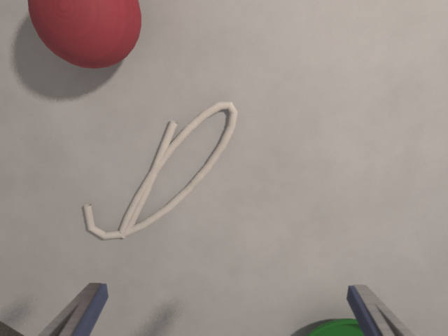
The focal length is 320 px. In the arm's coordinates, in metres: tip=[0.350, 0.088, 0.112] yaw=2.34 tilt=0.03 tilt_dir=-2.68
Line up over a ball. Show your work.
Ball: at (87, 29)
Where the gripper would land: (226, 175)
Gap right in the picture ≈ -0.068 m
Gap up in the picture ≈ 0.094 m
Picture right, in the arm's axes = (cos(yaw), sin(yaw)) = (cos(2.34), sin(2.34)) = (-0.696, 0.718)
Picture up, in the arm's axes = (-sin(yaw), cos(yaw)) = (-0.718, -0.696)
Move = gap right · picture right + gap up · picture up = -0.068 · (-0.696, 0.718) + 0.094 · (-0.718, -0.696) = (-0.020, -0.114) m
Goal = tip + move = (0.350, 0.088) + (-0.020, -0.114) = (0.330, -0.026) m
Distance to move = √((-0.020)² + (-0.114)²) = 0.116 m
Lined up before moving (within 0.02 m)? 0.116 ≥ 0.02, so no
